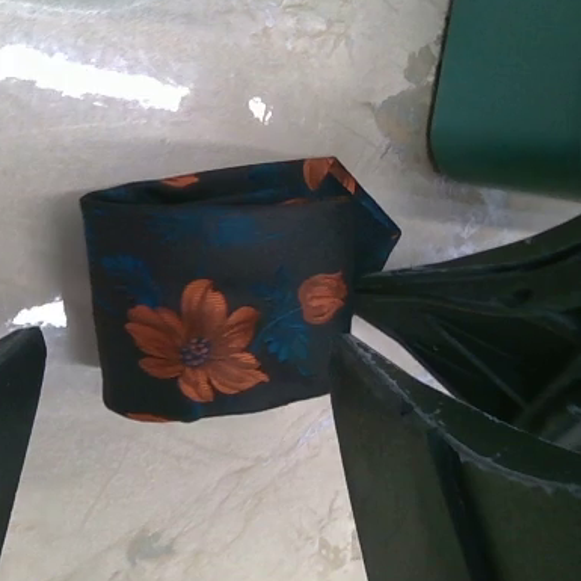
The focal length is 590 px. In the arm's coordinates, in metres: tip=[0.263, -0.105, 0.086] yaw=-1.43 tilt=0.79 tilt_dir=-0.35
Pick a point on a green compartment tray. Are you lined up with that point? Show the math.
Green compartment tray: pixel (509, 29)
Where the gripper would land if it went straight down: (136, 306)
Gap right in the picture ≈ 0.152 m
Gap up in the picture ≈ 0.096 m
Picture right, in the arm's axes = (cos(yaw), sin(yaw)) = (cos(-1.43), sin(-1.43)) = (0.140, -0.990)
Picture up, in the arm's axes = (-sin(yaw), cos(yaw)) = (0.990, 0.140)
Move = gap right × picture right + gap up × picture up = 0.152 × (0.140, -0.990) + 0.096 × (0.990, 0.140) = (0.116, -0.137) m
Target = tip + move = (0.263, -0.105) + (0.116, -0.137) = (0.379, -0.242) m
Distance to move = √(0.116² + (-0.137)²) = 0.180 m
Lined up (within 0.02 m)? 0.180 ≥ 0.02, so no
